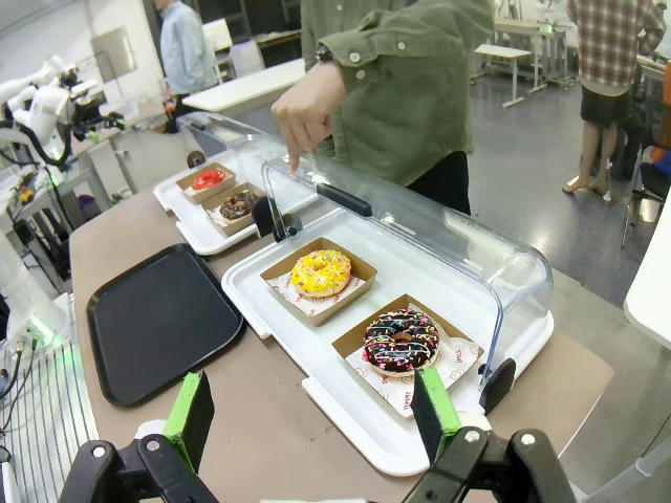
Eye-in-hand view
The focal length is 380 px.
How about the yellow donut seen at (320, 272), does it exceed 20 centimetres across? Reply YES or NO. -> NO.
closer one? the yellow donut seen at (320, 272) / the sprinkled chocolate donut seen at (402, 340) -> The sprinkled chocolate donut.
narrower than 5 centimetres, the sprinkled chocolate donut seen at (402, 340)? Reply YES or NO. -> NO.
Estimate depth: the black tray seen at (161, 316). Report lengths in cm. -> 60.8 centimetres.
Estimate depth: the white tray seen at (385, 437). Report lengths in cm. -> 37.8 centimetres.
